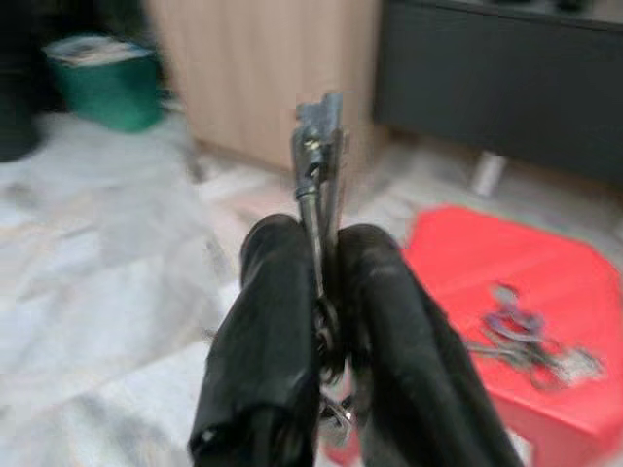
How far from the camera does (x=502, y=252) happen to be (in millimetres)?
540

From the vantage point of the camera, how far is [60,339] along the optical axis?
3.175ft

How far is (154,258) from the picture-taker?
1.128m

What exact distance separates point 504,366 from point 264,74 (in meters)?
0.878

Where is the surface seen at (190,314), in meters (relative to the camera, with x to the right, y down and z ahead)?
(-0.305, 0.219, 1.001)

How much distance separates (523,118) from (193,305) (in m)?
0.943

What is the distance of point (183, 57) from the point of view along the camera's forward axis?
1.124m

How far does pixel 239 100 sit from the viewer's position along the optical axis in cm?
113.3

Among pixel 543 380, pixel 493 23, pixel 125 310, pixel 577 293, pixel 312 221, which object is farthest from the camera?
pixel 125 310

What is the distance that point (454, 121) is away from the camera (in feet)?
3.391

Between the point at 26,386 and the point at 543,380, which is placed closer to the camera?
the point at 543,380

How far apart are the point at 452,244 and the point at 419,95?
61.5 cm

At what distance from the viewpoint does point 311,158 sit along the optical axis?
0.102m

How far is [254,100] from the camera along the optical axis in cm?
110.2

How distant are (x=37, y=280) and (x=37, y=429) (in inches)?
16.51

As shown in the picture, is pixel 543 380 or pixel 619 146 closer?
pixel 543 380

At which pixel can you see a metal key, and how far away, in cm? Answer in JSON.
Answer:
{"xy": [317, 156], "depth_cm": 10.1}

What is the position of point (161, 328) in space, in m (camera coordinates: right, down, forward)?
(-0.371, 0.248, 0.978)
